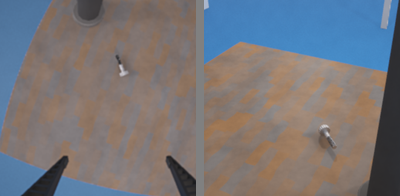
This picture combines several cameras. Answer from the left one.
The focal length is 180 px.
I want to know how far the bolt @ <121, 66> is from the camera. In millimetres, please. 464 millimetres
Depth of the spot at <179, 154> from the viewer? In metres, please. 0.511 metres
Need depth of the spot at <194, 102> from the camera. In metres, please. 0.508 metres
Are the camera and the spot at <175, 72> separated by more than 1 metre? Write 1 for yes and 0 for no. 0
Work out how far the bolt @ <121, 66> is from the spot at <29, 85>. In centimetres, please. 25.4 centimetres
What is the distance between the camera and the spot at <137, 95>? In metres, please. 0.489 metres
